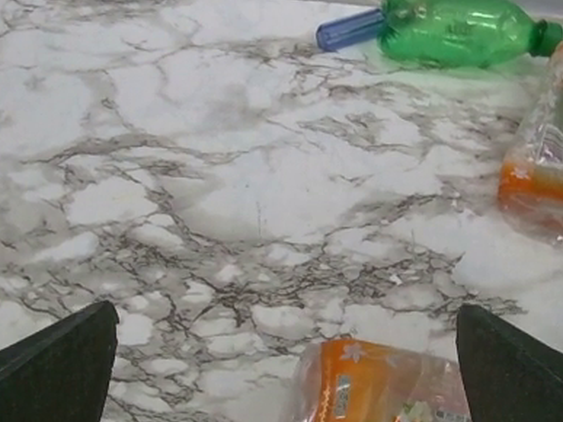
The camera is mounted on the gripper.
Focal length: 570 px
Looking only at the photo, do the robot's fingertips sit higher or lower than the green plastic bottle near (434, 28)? lower
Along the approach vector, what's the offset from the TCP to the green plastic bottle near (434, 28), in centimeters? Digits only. 37.4
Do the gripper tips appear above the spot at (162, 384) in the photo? yes
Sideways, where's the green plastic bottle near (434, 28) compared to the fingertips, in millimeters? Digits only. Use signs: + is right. 112
